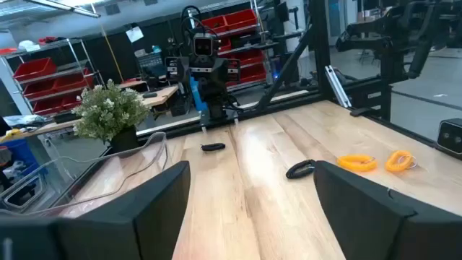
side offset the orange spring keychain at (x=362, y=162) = 21.7 cm to the right
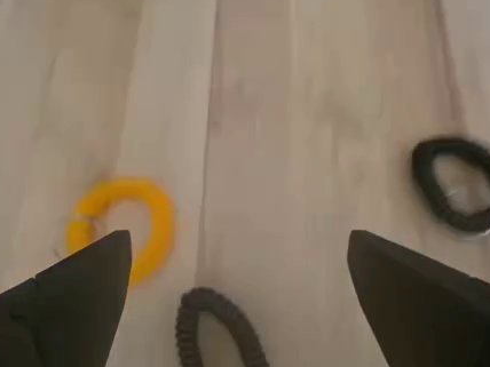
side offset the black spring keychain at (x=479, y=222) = 11.9 cm to the right
